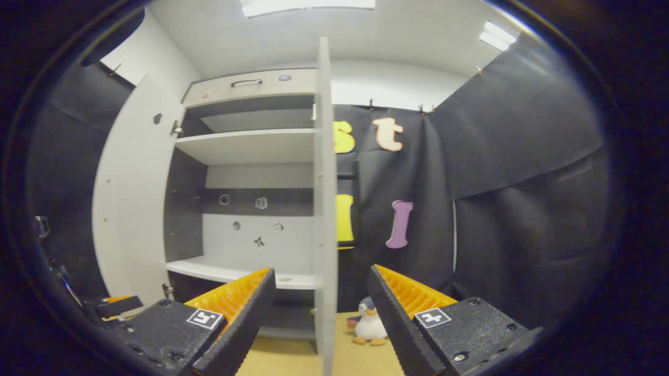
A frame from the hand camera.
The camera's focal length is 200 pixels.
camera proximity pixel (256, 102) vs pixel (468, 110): pixel (256, 102)
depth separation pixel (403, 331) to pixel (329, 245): 138 millimeters
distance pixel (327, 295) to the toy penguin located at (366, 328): 499 millimeters
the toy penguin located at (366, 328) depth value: 482 millimeters
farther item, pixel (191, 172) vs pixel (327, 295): pixel (191, 172)
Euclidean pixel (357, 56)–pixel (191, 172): 1902 millimeters
